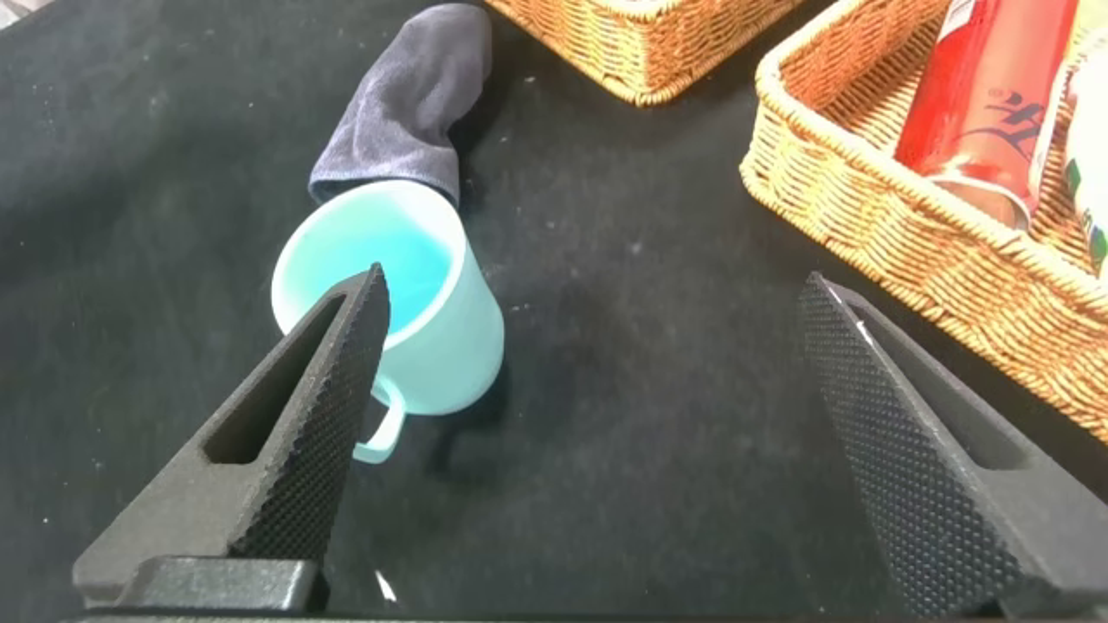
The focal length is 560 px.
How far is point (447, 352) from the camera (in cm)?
22.9
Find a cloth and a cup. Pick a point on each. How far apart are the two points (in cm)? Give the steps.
Cloth: at (418, 94), depth ≈ 34.1 cm
Cup: at (390, 224), depth ≈ 24.7 cm
Difference across the image ≈ 9.5 cm
Depth difference = 34.1 - 24.7 = 9.4 cm
Total distance = √(difference across the image² + depth difference²) = √(9.5² + 9.4²) = 13.4 cm
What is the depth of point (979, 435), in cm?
8.0
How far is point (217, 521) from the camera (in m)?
0.070
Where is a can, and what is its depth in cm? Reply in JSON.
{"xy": [975, 120], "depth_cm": 23.8}
